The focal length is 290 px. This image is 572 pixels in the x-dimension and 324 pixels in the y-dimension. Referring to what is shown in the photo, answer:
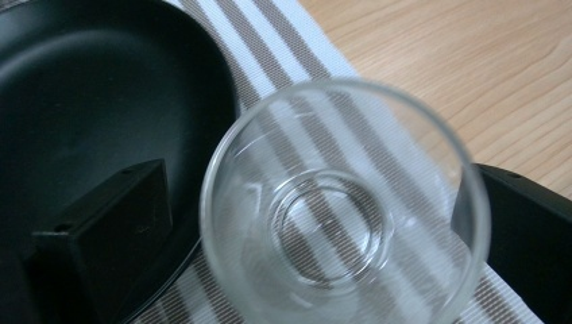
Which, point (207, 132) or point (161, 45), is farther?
point (161, 45)

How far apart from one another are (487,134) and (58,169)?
24.9 centimetres

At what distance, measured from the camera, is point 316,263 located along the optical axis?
0.150 meters

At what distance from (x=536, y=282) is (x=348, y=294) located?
3.47 inches

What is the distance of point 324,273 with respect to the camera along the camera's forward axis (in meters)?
0.149

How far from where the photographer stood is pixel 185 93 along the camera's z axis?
176 millimetres

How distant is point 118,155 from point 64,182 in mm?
34

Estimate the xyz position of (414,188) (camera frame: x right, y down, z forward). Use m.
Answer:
(0.068, 0.014, 0.155)

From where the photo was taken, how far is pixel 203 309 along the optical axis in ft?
0.484

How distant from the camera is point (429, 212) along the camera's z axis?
0.480 feet

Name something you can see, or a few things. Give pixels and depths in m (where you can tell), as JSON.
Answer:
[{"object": "clear glass", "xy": [337, 203]}, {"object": "black plate", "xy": [81, 87], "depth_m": 0.187}, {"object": "striped placemat", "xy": [270, 46], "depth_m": 0.196}]

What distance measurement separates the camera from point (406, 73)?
7.17 inches

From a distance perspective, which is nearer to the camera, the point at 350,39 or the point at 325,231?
the point at 325,231

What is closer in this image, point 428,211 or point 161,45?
point 428,211

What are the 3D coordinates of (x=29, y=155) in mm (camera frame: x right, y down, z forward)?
(-154, -4, 174)

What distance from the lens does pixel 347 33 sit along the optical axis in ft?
0.642

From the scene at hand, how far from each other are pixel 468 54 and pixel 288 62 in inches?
4.50

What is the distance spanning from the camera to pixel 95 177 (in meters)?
0.167
